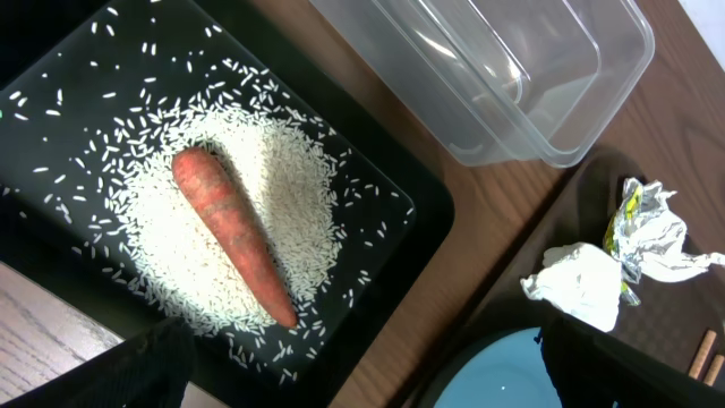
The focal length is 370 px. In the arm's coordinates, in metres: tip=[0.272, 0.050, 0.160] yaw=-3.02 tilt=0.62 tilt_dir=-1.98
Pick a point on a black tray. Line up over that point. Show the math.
Black tray: pixel (36, 238)
Going straight down, the gripper lands at: (280, 269)
Gap right in the image ≈ -0.138 m
Gap up in the image ≈ 0.020 m
Image right, in the arm's axes = (cos(yaw), sin(yaw)) = (cos(-3.02), sin(-3.02)) = (-0.993, -0.121)
Image up, in the arm's axes = (-sin(yaw), cos(yaw)) = (0.121, -0.993)
Move = gap right · image right + gap up · image up = -0.138 · (-0.993, -0.121) + 0.020 · (0.121, -0.993) = (0.139, -0.003) m
New position = tip + move = (0.272, 0.050) + (0.139, -0.003) = (0.411, 0.047) m
Distance to move = √(0.139² + (-0.003)²) = 0.139 m
Lined up before moving (within 0.02 m)? 0.139 ≥ 0.02, so no
